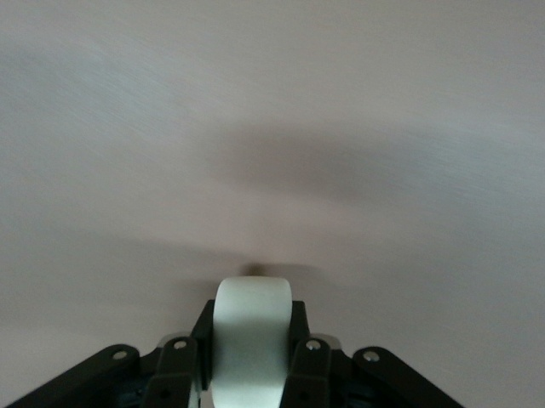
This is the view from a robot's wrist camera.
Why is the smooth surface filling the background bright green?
It isn't green; the background surface is a plain greyish colour.
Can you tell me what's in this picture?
A black gripper with silver screws and a pale, rounded piece between its arms is seen against a smooth grey surface with soft, blurry shadows.
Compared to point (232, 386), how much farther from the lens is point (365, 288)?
Roughly 53 millimeters.
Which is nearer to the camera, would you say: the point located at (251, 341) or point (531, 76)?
It's the point located at (251, 341).
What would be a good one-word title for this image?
Gripper
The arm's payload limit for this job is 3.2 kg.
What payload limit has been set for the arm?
The payload limit is 3.2 kg.
